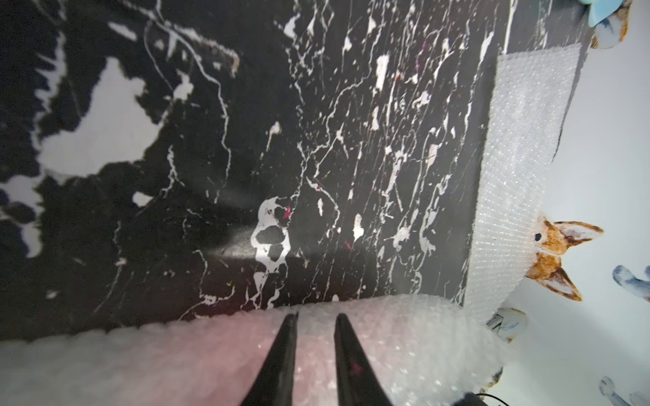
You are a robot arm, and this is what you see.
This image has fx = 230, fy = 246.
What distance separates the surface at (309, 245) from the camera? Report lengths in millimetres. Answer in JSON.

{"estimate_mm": 146}

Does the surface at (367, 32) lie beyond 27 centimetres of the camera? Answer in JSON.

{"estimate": false}

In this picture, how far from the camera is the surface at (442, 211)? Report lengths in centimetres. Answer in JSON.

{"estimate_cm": 23.8}

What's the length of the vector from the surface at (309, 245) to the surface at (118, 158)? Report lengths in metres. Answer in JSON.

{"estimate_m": 0.101}

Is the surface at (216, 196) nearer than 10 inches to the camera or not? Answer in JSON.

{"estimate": true}

